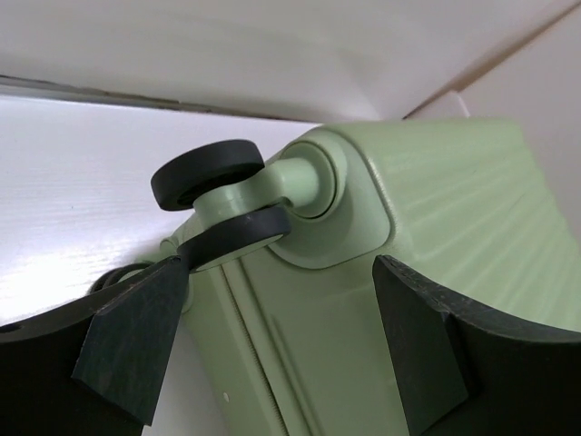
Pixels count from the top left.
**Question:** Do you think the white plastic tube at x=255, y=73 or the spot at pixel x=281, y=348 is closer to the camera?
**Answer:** not in view

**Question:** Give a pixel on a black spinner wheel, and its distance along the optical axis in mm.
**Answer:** x=204, y=167, 145 mm

